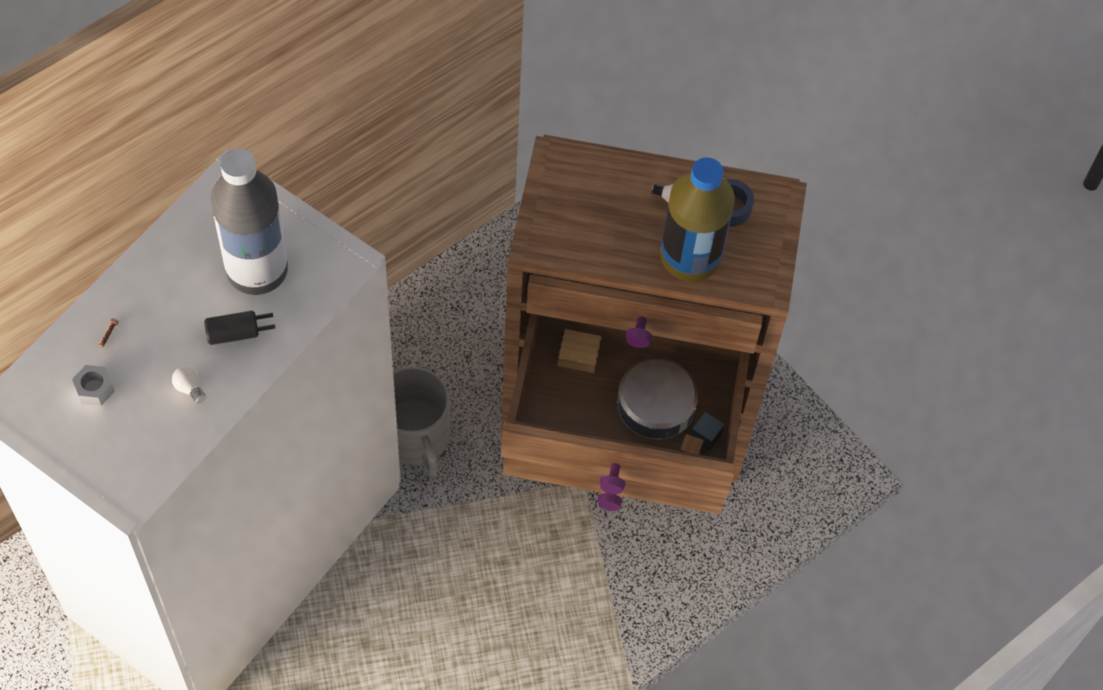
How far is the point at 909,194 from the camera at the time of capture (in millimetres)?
3539

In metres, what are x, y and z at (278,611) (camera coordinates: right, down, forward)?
(-0.311, 0.304, 2.231)

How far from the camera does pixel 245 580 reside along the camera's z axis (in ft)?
6.796

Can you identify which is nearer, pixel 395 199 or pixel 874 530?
pixel 395 199

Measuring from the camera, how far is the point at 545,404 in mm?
2120

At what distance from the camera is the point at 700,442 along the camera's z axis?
82.05 inches

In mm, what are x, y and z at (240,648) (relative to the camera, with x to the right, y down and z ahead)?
(-347, 339, 2188)

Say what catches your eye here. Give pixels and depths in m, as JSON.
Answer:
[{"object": "mug", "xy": [420, 417], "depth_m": 2.397}, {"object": "bottle", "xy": [249, 225], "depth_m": 1.757}]

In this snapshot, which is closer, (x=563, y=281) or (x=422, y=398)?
(x=563, y=281)

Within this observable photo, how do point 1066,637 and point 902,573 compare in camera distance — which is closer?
point 1066,637

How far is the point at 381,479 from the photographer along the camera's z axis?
227.7 centimetres

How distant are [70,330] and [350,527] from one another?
539 mm

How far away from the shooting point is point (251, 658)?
88.26 inches

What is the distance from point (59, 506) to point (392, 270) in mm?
1058

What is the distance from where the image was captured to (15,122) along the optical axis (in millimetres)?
2009

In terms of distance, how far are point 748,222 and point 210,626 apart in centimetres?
70.7

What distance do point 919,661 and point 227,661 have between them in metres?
1.345

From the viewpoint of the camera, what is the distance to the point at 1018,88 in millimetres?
3661
